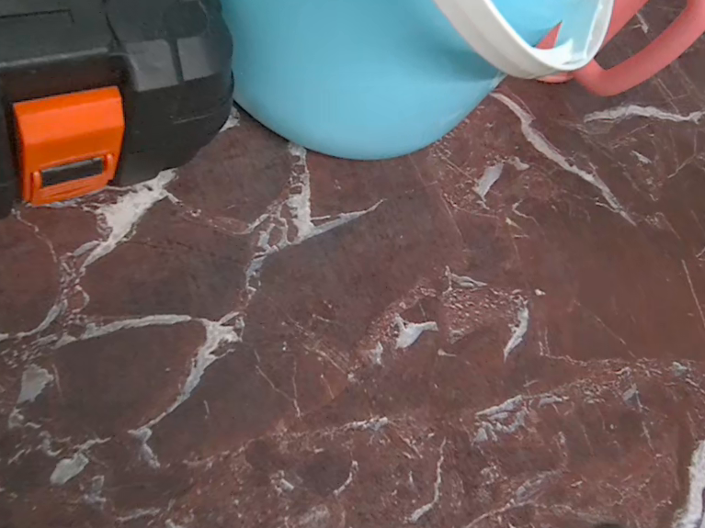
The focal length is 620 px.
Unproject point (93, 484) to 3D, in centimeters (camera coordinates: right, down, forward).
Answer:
(-9.3, 7.2, 21.6)

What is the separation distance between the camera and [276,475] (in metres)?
0.246

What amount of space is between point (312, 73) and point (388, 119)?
0.044 metres

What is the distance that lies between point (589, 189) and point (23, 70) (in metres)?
0.331

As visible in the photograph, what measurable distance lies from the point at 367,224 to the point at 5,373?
17.5 cm

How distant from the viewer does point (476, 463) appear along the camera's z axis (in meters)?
0.286

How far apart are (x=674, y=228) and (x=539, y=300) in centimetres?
13.4

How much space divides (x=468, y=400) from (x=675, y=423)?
121 millimetres

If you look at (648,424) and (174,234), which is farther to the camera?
(648,424)

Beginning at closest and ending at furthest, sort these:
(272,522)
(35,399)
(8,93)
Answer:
(8,93) → (35,399) → (272,522)

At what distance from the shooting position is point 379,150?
30.9 centimetres

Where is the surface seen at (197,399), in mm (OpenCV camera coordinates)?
(-63, 49, 244)

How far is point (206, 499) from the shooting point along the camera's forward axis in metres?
0.231

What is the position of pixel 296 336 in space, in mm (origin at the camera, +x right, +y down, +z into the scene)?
(-26, 29, 273)

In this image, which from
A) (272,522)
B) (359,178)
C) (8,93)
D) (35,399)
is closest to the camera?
(8,93)

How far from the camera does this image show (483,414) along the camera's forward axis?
0.977ft

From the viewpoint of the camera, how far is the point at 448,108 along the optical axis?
0.967 feet

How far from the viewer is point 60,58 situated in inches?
7.48

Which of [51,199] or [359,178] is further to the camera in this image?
[359,178]

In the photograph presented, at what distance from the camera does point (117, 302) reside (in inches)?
9.63

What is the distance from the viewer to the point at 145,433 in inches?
9.08

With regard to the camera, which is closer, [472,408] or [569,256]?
[472,408]

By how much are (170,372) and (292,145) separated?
12.9 centimetres
